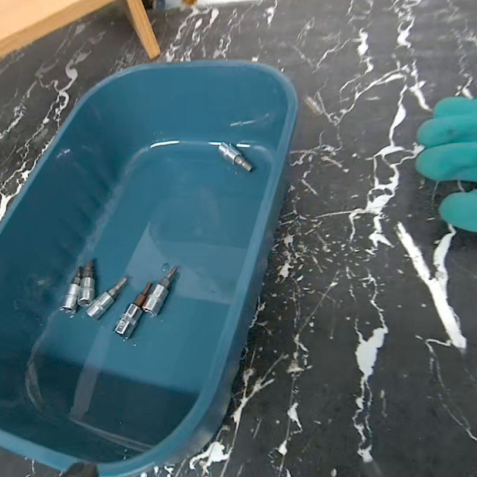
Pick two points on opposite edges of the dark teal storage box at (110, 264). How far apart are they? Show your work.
True size ≈ 25.3 cm
Edges: (55, 467), (166, 64)
Size in the image = √((166 − 55)² + (467 − 64)²) = 418 px
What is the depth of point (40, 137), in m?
0.402
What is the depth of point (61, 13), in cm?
37.4
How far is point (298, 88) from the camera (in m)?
0.345
